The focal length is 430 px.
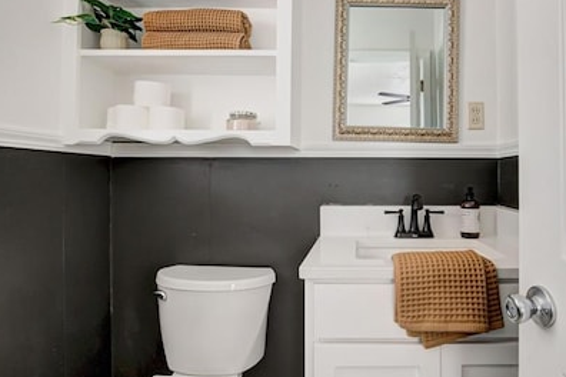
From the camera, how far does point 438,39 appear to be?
1630mm

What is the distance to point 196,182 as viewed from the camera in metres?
1.82

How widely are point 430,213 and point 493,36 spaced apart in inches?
30.1

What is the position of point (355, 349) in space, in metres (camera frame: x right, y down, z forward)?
(0.21, 0.45, 1.20)

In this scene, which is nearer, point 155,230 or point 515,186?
point 515,186

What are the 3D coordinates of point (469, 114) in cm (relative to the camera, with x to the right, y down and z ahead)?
(76, -30, 164)

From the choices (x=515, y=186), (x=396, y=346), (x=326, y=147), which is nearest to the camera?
(x=396, y=346)

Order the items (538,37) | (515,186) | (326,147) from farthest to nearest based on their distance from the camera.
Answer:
(326,147), (515,186), (538,37)

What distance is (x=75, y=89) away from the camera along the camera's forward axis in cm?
155

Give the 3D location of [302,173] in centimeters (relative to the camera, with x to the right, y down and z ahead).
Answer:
(9, -6, 175)

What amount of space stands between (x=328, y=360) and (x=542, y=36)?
980 millimetres

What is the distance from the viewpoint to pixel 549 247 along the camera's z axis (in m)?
0.62

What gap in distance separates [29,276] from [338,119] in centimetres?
114

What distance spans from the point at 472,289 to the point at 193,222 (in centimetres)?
113

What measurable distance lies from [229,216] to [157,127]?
46 cm

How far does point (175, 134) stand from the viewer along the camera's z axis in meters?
1.53

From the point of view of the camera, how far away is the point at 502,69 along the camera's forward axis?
61.3 inches

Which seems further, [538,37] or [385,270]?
[385,270]

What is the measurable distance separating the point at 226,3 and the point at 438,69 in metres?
0.87

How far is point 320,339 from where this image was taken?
4.00 ft

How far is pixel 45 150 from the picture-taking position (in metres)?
1.47

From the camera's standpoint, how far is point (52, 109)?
1514 millimetres
